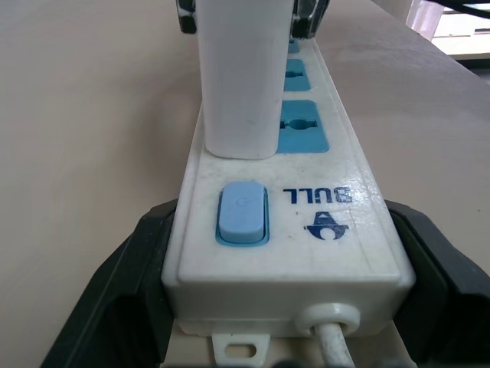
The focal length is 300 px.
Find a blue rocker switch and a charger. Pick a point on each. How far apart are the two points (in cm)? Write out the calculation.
Blue rocker switch: at (243, 211), depth ~ 7.5 cm
Charger: at (241, 77), depth ~ 7.4 cm
Offset in the image plane ~ 3.3 cm
Depth offset = 7.5 - 7.4 = 0.1 cm
Distance = sqrt(offset in the image plane**2 + depth offset**2) = sqrt(3.3**2 + 0.1**2) = 3.3 cm
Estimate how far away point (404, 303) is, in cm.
7.0
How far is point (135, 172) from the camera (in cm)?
14.0
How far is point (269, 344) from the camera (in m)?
0.086
